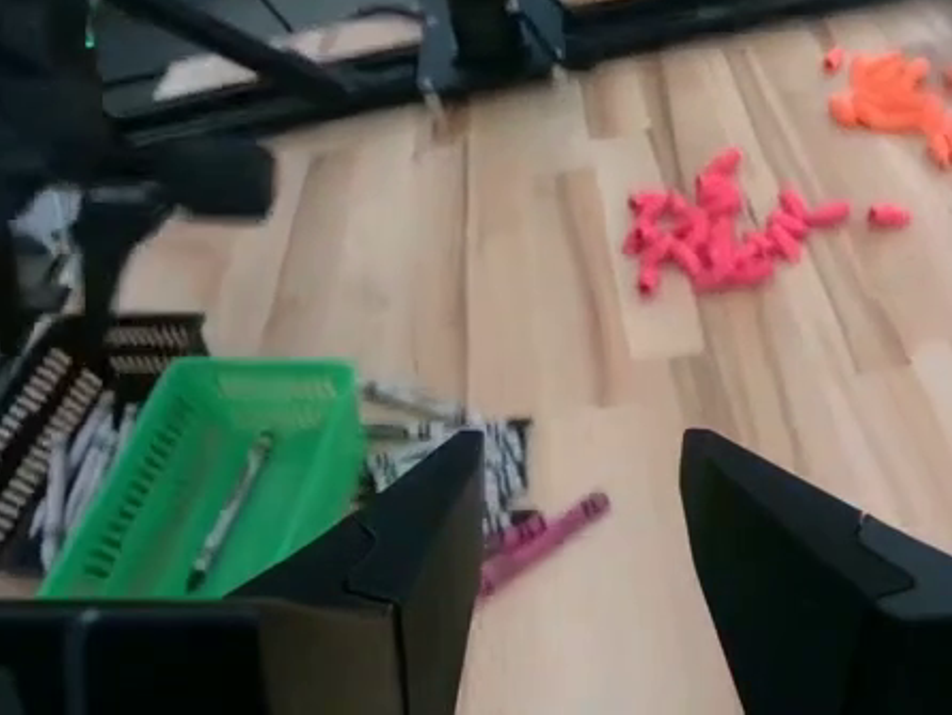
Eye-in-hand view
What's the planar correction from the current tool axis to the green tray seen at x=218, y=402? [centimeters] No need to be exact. Left: 18 cm; down: 11 cm.
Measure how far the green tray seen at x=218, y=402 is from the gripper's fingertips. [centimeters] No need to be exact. Approx. 33 cm.
